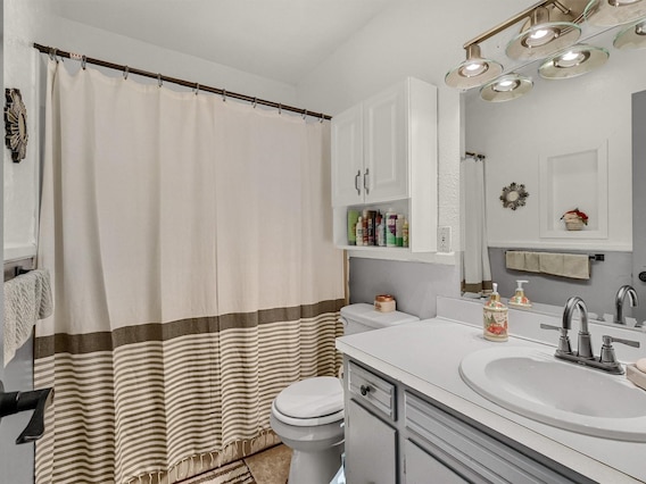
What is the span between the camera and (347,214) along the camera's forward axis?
205 cm

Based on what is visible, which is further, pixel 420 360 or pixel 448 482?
pixel 420 360

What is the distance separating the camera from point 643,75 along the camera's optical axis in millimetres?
975

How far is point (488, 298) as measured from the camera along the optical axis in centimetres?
136

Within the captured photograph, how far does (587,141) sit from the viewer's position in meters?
1.08

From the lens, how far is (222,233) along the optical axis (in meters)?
1.82

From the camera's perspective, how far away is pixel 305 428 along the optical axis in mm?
1407

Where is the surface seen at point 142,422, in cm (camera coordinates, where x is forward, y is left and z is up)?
(163, 88, -88)

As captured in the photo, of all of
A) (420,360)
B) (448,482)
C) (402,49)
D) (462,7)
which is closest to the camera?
(448,482)

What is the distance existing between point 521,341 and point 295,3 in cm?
198

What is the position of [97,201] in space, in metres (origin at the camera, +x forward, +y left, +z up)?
(1.53, 1.03, 0.18)

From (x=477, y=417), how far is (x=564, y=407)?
0.38 m

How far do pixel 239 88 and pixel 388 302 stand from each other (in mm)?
1898

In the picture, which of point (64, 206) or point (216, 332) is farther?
point (216, 332)

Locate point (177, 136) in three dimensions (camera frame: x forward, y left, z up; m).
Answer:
(1.74, 0.76, 0.55)

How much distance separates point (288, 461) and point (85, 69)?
2267mm

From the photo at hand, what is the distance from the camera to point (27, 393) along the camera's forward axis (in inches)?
19.6

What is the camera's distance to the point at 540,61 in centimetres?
120

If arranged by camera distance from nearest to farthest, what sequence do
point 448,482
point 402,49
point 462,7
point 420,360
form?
point 448,482 → point 420,360 → point 462,7 → point 402,49

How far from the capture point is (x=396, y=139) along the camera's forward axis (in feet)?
5.05

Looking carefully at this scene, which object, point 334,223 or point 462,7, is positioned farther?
point 334,223

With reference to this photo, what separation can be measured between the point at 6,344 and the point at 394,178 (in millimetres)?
1430

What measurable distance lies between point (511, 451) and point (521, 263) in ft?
2.56
